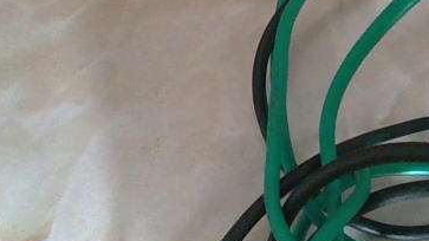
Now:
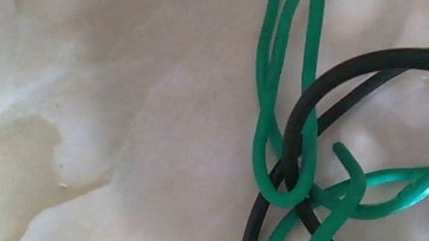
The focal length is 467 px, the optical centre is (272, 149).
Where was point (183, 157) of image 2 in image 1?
[125, 208]
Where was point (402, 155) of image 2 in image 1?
hidden
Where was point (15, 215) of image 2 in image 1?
out of view
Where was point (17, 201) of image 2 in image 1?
out of view
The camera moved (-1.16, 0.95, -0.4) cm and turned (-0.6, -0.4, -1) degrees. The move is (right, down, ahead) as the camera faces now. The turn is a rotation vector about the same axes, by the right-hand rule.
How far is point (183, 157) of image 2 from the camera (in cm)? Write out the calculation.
Match in image 1: (125, 208)
Lens distortion: small
Corrected for the turn = (125, 208) rotated by (0.6, 0.4, 1) degrees = (128, 200)
Parallax in x = 128 - 183 = -55 px
Pixels from centre = 128 - 272 = -144 px
Depth = (focal length * move right - pixels from centre * move ahead) / parallax = (467 * (-1.16) - (-144) * (-0.4)) / (-55) = (-541.72 - 57.6) / (-55) = -599.32 / (-55) = 10.9 cm
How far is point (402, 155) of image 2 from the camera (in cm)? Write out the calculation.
Match in image 1: hidden, so can't triangulate
Depth ≈ 11.2 cm
